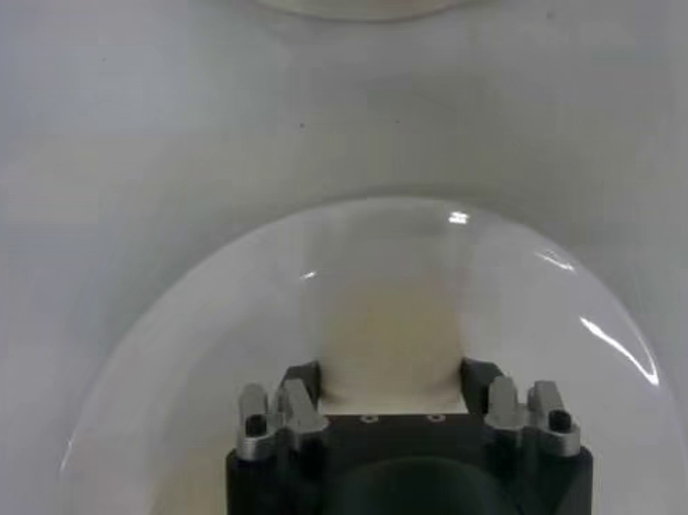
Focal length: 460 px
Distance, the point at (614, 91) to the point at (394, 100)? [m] 0.131 metres
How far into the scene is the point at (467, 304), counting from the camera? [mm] 238 millimetres
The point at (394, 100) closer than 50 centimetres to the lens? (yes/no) yes
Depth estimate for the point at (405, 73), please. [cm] 25.5 centimetres
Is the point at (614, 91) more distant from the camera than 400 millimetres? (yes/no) no
